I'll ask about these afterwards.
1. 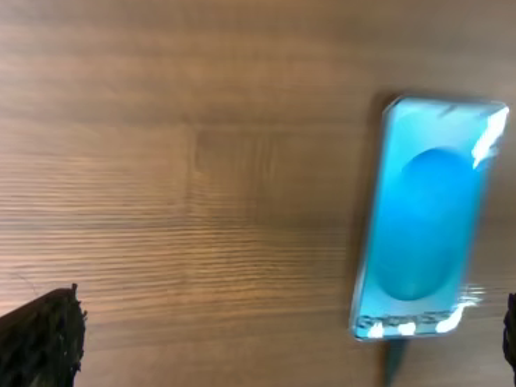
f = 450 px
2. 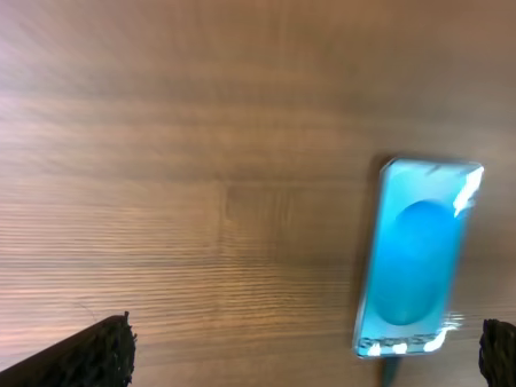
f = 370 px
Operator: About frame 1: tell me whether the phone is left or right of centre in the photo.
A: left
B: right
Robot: B
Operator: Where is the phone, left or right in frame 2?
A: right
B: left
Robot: A
